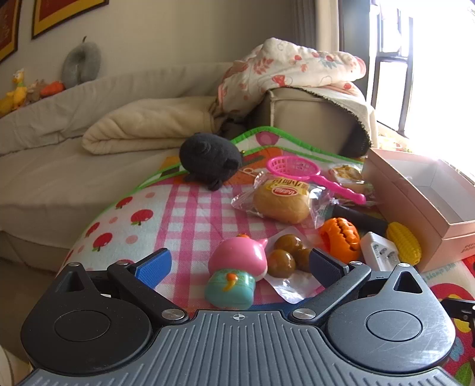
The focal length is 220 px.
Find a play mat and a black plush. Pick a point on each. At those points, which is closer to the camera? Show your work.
Play mat: at (184, 214), depth ~ 26.7 cm
Black plush: at (211, 159), depth ~ 30.0 cm
Compare the depths: 26.7 < 30.0
Answer: play mat
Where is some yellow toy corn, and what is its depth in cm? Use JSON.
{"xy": [405, 242], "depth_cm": 18.6}
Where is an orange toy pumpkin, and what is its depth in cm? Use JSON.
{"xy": [341, 235], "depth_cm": 20.3}
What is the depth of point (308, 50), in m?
0.47
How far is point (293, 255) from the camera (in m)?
0.20
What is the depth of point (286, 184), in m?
0.27
